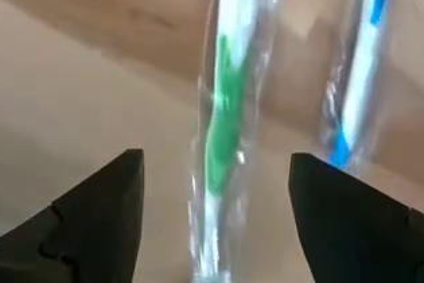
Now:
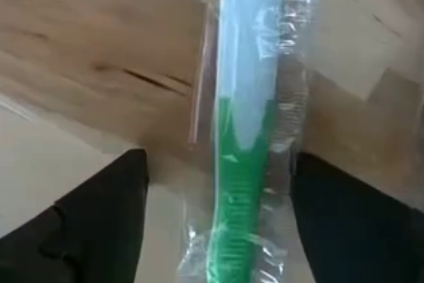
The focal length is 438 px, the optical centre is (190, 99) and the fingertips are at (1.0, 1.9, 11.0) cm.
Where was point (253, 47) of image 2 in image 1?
[245, 2]
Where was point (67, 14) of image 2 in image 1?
out of view
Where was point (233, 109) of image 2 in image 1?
[230, 43]
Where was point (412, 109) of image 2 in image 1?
[332, 45]
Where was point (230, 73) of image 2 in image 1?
[229, 19]
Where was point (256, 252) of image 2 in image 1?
[238, 137]
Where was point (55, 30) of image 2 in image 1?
out of view
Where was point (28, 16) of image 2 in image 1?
out of view
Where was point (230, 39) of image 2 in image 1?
out of view
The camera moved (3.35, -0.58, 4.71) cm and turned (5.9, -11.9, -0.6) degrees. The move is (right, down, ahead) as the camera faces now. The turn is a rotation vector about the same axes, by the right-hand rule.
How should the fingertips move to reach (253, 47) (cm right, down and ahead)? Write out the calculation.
Same point in image 1: (245, 2)
Lens distortion: small
Without the rotation = (245, 2) rotated by (-5.9, 11.9, 0.6) degrees = (340, 46)
Shift in x = 340 − 253 = 87 px
Pixels from centre = 340 − 190 = 150 px
Depth = (focal length × move right − pixels from centre × move ahead) / shift = (438 × 3.35 − 150 × 4.71) / 87 = (1467.3 − 706.5) / 87 = 760.8 / 87 = 8.7 cm
Right of the camera = (x − centre x) × depth / focal length = (253 − 190) × 8.7 / 438 = 1.3 cm
Down from the camera = (y − centre y) × depth / focal length = (47 − 99) × 8.7 / 438 = -1.0 cm
Offset = (right, down, depth) − fingertips = (1.3, -1.0, 8.7) − (1.0, 1.9, 11.0) = (0.3, -2.9, -2.3) cm
Is that point where the fingertips would close? no
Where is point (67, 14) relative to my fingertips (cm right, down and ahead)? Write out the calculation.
Same point in image 1: out of view, so can't triangulate
Depth by eye ≈ 10.0 cm
Right of the camera = (x − centre x) × depth / focal length = (67 − 190) × 10.0 / 438 = -2.8 cm
Down from the camera = (y − centre y) × depth / focal length = (14 − 99) × 10.0 / 438 = -1.9 cm
Offset = (right, down, depth) − fingertips = (-2.8, -1.9, 10.0) − (1.0, 1.9, 11.0) = (-3.8, -3.8, -1.0) cm
Is that point where the fingertips would close? no
